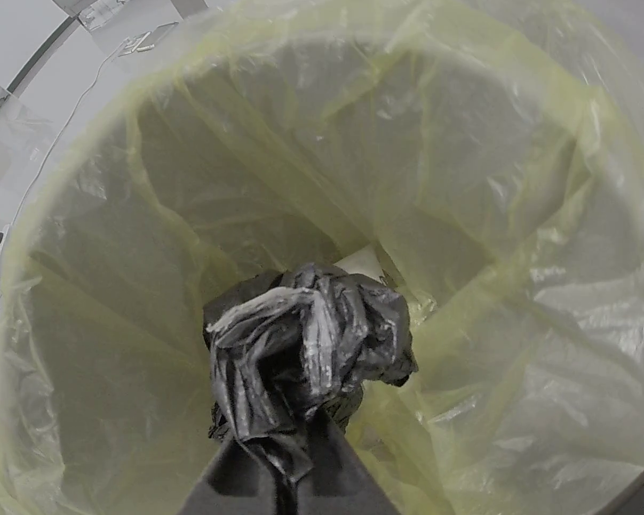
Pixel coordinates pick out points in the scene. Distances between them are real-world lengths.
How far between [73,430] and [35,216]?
0.313 ft

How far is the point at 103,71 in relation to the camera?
674 mm

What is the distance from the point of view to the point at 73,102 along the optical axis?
662 mm

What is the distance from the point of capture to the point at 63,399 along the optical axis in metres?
0.076

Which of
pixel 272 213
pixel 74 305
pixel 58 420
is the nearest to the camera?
pixel 58 420

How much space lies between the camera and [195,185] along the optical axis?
4.70 inches

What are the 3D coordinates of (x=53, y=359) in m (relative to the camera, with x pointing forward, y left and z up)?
(0.079, 0.112, -0.045)

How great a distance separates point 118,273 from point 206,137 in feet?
0.252

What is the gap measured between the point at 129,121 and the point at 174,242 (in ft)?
0.205

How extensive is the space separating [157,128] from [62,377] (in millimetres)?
116

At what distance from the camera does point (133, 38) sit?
704mm

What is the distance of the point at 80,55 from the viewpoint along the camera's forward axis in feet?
2.937

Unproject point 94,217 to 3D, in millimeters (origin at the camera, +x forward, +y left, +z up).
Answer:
(96, 99, 17)

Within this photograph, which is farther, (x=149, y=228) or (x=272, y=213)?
(x=272, y=213)

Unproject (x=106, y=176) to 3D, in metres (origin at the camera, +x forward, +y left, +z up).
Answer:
(0.094, 0.092, 0.035)

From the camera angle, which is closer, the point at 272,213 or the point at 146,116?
the point at 146,116

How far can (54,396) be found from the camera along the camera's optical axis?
0.073 meters

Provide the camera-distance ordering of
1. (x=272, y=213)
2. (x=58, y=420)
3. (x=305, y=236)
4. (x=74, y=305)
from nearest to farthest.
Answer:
(x=58, y=420) → (x=74, y=305) → (x=272, y=213) → (x=305, y=236)

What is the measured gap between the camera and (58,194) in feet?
0.273

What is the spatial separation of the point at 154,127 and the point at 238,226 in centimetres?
6.7

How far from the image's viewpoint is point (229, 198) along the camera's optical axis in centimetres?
13.2

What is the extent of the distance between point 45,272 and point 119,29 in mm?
1555
